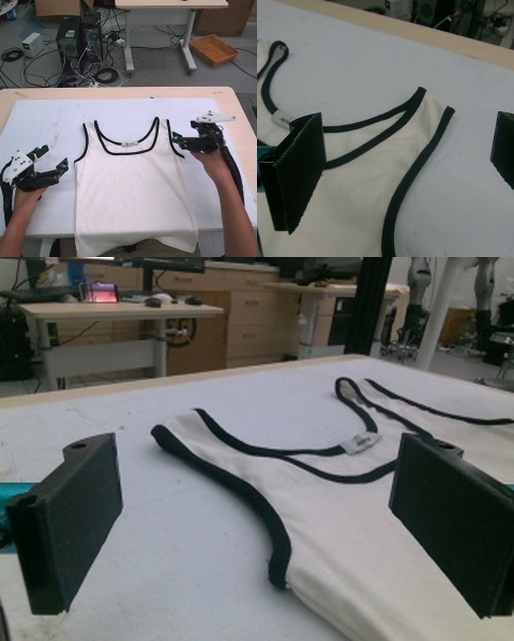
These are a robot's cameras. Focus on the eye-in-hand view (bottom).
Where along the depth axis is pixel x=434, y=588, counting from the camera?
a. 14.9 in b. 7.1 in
b
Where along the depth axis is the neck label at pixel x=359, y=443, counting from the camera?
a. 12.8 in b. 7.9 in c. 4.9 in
a
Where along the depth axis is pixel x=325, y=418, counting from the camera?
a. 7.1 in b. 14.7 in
b
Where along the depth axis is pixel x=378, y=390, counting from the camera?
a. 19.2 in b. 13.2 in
a
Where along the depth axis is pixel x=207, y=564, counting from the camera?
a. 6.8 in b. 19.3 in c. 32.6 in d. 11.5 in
a
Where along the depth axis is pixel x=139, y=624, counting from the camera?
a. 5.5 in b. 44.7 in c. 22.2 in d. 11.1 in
a
